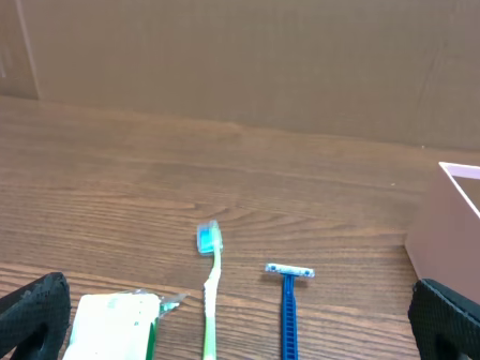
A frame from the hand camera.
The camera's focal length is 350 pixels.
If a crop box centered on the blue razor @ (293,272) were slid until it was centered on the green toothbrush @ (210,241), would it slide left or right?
Left
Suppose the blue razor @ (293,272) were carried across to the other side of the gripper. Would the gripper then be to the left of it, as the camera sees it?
No
